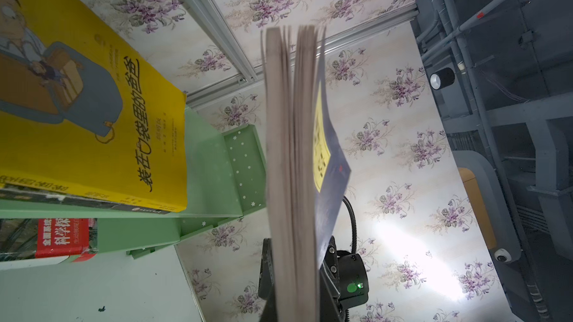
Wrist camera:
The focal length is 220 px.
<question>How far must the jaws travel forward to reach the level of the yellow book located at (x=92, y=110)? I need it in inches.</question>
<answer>~3.7 inches</answer>
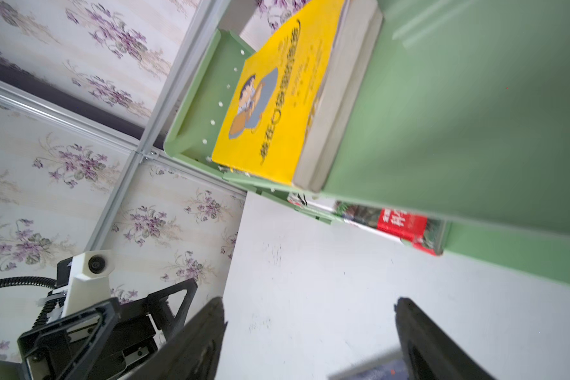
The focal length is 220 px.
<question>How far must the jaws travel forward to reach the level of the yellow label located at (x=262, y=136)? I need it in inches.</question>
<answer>~5.0 inches</answer>
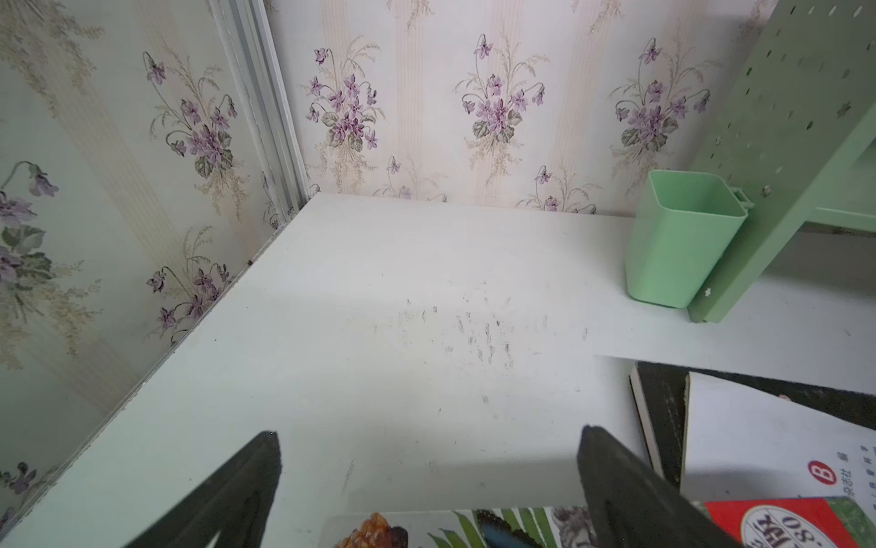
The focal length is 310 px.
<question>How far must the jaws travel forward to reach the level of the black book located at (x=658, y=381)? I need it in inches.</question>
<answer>~4.3 inches</answer>
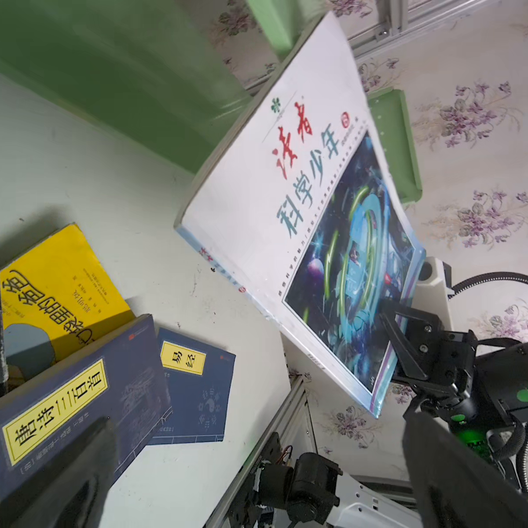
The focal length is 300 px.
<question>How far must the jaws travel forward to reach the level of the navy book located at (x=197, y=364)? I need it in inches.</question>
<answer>~10.7 inches</answer>
